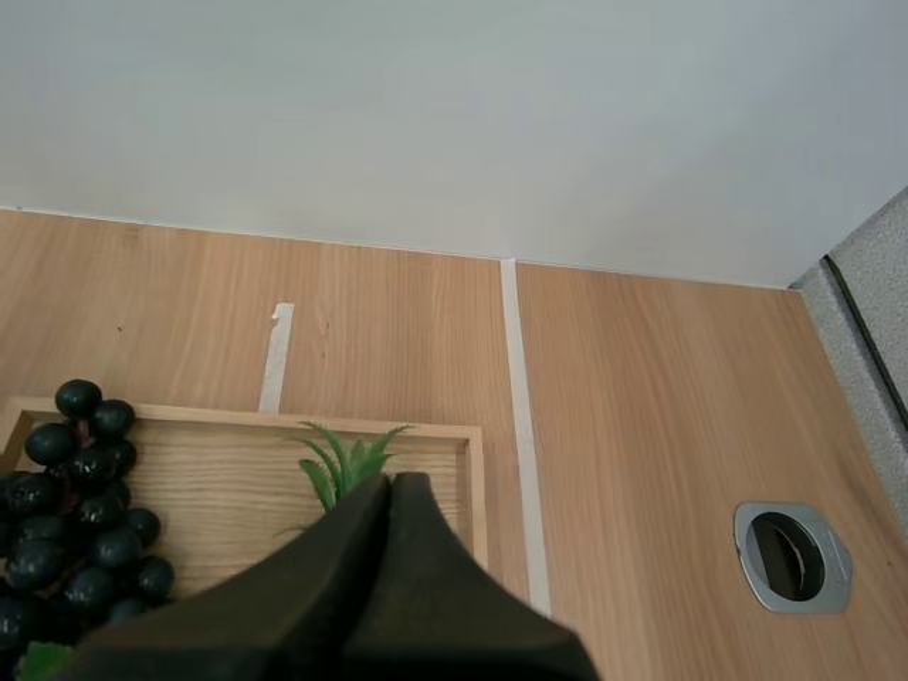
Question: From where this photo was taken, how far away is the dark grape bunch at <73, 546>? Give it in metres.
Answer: About 0.243 metres.

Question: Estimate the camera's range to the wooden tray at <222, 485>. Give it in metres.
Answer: About 0.304 metres.

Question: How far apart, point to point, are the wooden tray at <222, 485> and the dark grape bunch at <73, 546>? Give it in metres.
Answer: About 0.074 metres.

